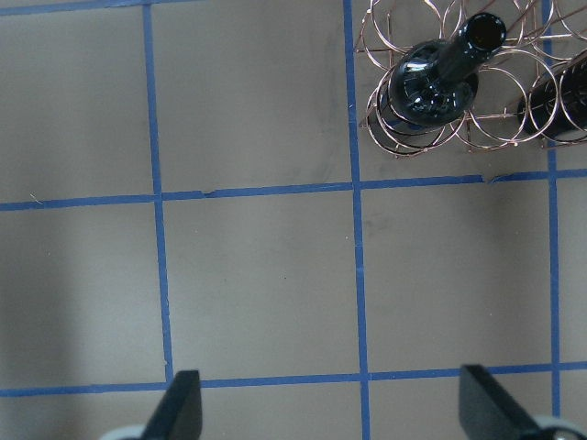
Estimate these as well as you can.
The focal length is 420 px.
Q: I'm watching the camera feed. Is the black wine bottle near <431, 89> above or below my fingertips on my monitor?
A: In the image, the black wine bottle near <431, 89> is above the fingertips.
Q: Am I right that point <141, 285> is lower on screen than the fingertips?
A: No.
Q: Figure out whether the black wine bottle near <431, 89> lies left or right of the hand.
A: Going by the photo, right.
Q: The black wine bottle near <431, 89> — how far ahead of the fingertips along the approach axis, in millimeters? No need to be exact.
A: 191 mm forward.
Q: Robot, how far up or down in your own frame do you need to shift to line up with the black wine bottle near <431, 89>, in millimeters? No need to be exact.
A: Estimate: 146 mm up.
